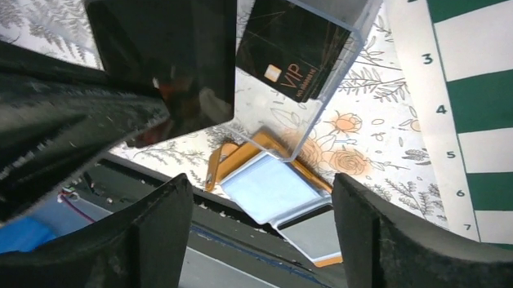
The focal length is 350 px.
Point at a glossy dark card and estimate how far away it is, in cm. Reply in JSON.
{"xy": [162, 25], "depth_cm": 13.1}
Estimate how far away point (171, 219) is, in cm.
11.5
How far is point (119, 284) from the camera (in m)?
0.076
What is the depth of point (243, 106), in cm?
28.6
